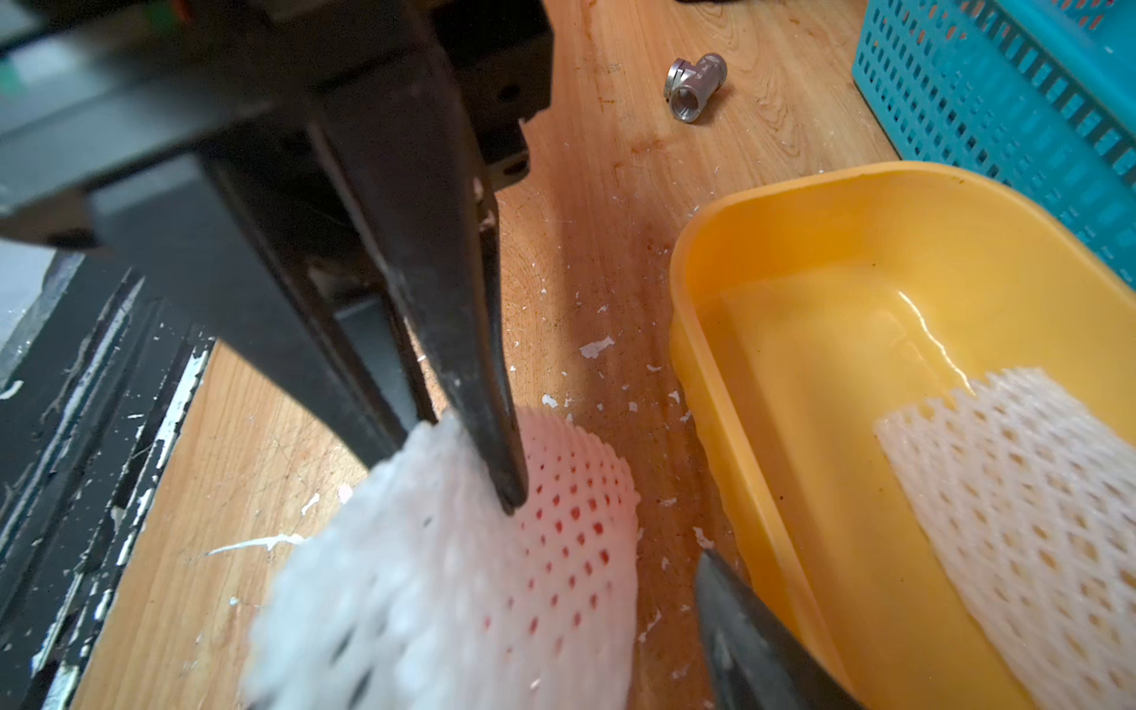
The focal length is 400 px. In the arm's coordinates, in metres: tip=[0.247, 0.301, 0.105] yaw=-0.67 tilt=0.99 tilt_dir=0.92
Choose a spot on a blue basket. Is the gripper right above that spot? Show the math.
Blue basket: at (1000, 87)
Going straight down, the gripper lands at: (563, 583)
Gap right in the picture ~ 0.211 m
Gap up in the picture ~ 0.194 m
Picture right, in the arm's axes = (cos(yaw), sin(yaw)) = (cos(-0.67), sin(-0.67)) = (0.784, -0.621)
Picture up, in the arm's axes = (-sin(yaw), cos(yaw)) = (0.621, 0.784)
Move = gap right * picture right + gap up * picture up = 0.211 * (0.784, -0.621) + 0.194 * (0.621, 0.784) = (0.286, 0.021) m
Target = tip + move = (0.247, 0.301) + (0.286, 0.021) = (0.533, 0.322) m
Length of the move = sqrt(0.286**2 + 0.021**2) = 0.287 m
Lined up (within 0.02 m)? 0.287 >= 0.02, so no
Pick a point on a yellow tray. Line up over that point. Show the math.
Yellow tray: at (870, 284)
Going straight down, the gripper lands at: (563, 583)
Gap right in the picture ~ 0.176 m
Gap up in the picture ~ 0.141 m
Picture right, in the arm's axes = (cos(yaw), sin(yaw)) = (cos(-0.67), sin(-0.67)) = (0.784, -0.621)
Picture up, in the arm's axes = (-sin(yaw), cos(yaw)) = (0.621, 0.784)
Move = gap right * picture right + gap up * picture up = 0.176 * (0.784, -0.621) + 0.141 * (0.621, 0.784) = (0.226, 0.001) m
Target = tip + move = (0.247, 0.301) + (0.226, 0.001) = (0.473, 0.302) m
Length of the move = sqrt(0.226**2 + 0.001**2) = 0.226 m
Lined up already (within 0.02 m)? 0.226 >= 0.02, so no
